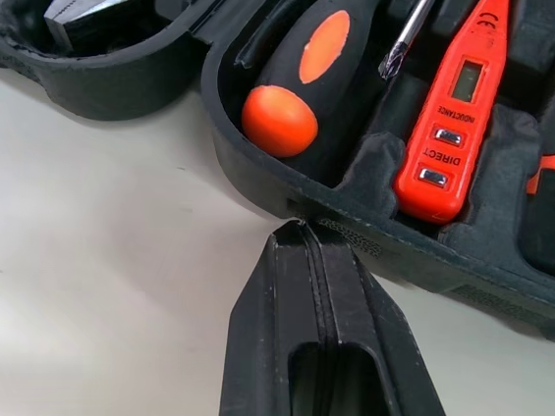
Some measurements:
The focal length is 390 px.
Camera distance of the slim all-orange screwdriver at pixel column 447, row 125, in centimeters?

Close to 10.4cm.

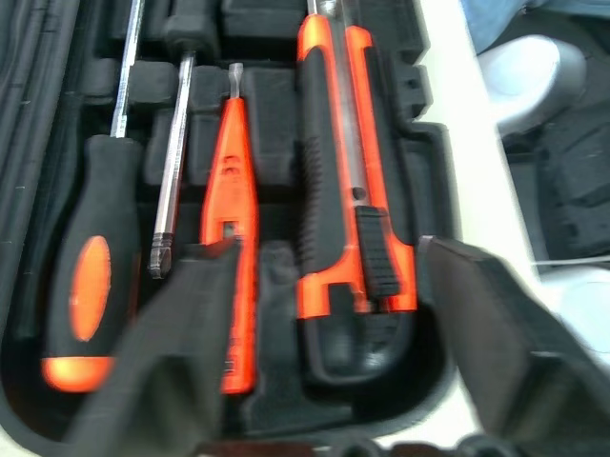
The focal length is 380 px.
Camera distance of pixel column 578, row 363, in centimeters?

Close to 6.1cm.

